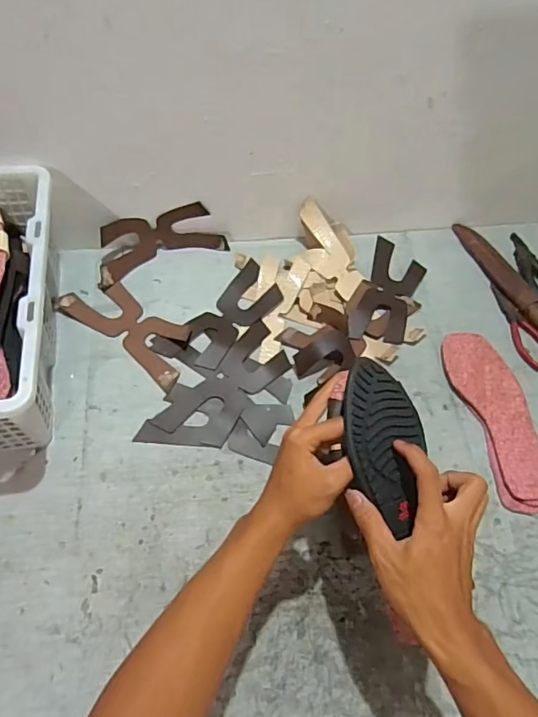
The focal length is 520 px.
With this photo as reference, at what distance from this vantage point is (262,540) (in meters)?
0.44

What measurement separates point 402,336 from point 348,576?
343 mm

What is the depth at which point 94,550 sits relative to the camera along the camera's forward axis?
592 millimetres

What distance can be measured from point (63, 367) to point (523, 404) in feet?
2.07

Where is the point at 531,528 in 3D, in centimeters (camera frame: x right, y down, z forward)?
(32.2, 20.9, 64.0)

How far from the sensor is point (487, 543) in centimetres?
62.7

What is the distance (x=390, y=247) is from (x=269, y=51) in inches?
14.68

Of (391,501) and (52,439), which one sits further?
(52,439)

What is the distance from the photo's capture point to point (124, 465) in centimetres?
64.9

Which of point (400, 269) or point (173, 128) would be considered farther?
point (400, 269)

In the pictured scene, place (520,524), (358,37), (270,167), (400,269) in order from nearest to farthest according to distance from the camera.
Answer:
(358,37) < (520,524) < (270,167) < (400,269)

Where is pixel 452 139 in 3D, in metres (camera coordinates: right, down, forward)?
(0.260, -0.310, 0.734)

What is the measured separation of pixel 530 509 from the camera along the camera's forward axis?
647 mm

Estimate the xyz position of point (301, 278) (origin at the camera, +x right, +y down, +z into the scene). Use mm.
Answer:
(48, -120, 776)

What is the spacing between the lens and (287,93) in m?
0.63

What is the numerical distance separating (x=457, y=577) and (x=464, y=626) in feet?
0.11

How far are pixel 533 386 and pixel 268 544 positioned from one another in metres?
0.49

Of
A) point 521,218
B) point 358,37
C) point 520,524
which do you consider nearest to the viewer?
point 358,37

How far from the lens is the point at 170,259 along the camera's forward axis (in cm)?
80.9

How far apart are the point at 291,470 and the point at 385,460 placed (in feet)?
0.27

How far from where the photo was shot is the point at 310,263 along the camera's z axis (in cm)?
78.5

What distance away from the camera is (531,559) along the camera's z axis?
0.62 metres

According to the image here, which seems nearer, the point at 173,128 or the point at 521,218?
the point at 173,128
